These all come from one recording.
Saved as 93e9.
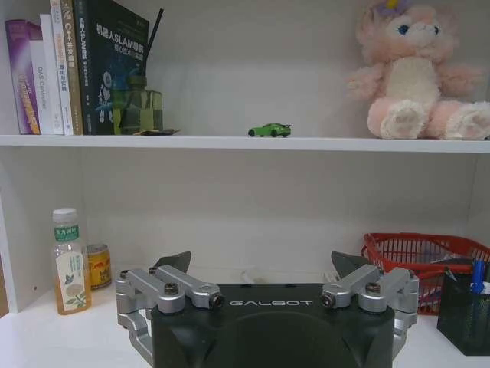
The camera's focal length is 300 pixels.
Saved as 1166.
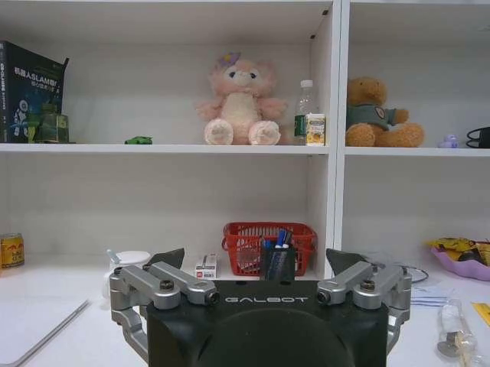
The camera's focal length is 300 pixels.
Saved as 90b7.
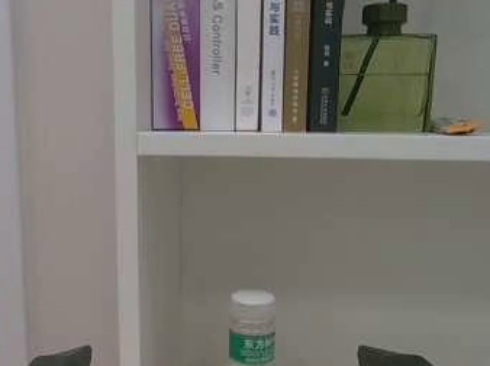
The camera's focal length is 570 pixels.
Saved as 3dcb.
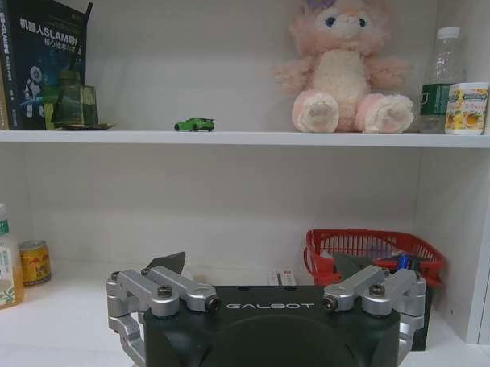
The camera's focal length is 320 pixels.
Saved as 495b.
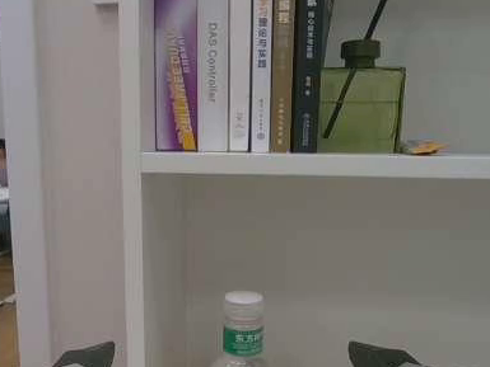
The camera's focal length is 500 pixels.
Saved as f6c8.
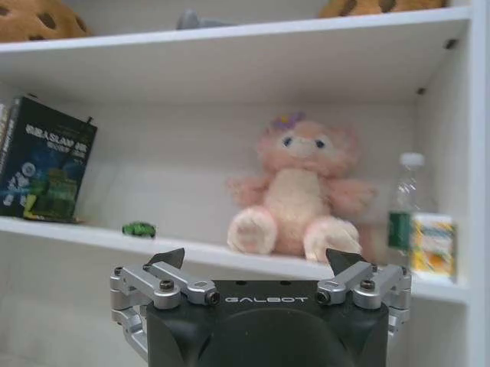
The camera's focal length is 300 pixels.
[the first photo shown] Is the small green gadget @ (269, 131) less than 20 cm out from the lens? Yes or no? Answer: no
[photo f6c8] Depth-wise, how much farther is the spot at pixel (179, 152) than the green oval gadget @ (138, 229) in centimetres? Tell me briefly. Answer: It's 22.1 cm deeper.
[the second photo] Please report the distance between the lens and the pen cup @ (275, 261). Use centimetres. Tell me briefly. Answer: The camera is 69.4 cm from the pen cup @ (275, 261).
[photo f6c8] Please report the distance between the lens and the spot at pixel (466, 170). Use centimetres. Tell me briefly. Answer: Maybe 35.5 cm.
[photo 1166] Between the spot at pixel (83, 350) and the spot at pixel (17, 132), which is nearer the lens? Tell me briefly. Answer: The spot at pixel (83, 350) is nearer the lens.
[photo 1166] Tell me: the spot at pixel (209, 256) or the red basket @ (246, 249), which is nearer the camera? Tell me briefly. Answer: Closer: the red basket @ (246, 249)
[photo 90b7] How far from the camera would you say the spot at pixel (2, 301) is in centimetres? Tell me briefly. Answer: Maybe 72.4 cm.
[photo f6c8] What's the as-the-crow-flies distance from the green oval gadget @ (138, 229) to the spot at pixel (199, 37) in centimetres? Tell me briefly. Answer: Close to 32.9 cm.
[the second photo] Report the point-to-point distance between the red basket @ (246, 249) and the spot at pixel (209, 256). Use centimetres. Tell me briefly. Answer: roughly 16.7 cm
